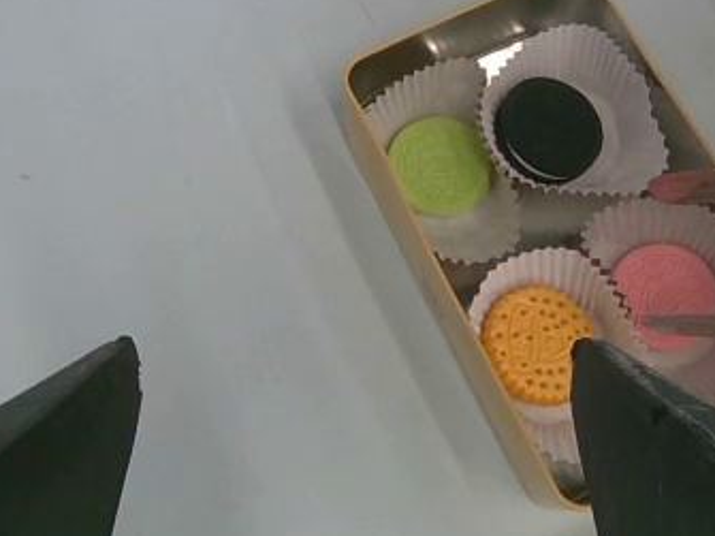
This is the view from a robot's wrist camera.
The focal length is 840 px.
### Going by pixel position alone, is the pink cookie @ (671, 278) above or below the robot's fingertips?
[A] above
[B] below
[A]

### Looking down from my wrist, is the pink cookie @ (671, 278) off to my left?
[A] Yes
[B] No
[B]

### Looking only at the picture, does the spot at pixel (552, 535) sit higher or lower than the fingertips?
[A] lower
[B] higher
[A]

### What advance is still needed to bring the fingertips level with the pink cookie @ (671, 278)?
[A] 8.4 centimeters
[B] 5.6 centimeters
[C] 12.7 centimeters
[C]

